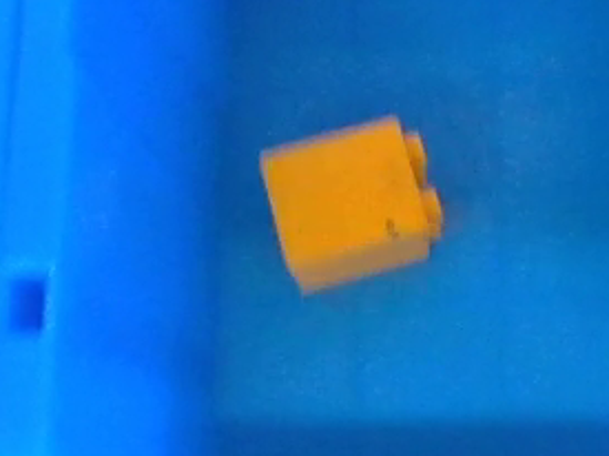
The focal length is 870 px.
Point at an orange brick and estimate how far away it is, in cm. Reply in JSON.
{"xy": [348, 202], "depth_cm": 22.8}
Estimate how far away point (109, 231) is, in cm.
17.3
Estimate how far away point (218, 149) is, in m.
0.260
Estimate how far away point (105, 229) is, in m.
0.172
